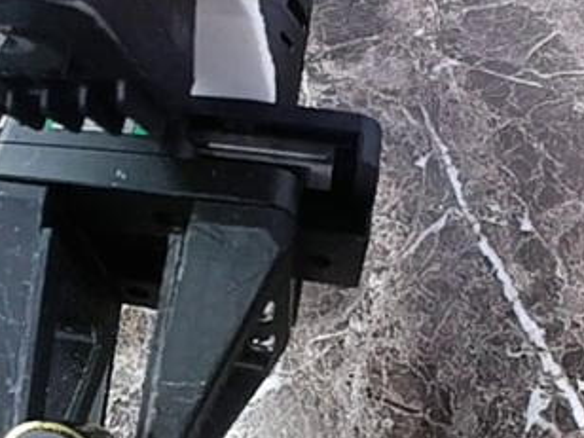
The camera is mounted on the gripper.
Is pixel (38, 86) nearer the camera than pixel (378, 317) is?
yep

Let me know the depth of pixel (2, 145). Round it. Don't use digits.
thirteen centimetres

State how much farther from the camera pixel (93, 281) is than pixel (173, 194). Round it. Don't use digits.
three centimetres

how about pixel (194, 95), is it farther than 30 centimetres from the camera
nope

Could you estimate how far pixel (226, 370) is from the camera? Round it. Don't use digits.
twelve centimetres

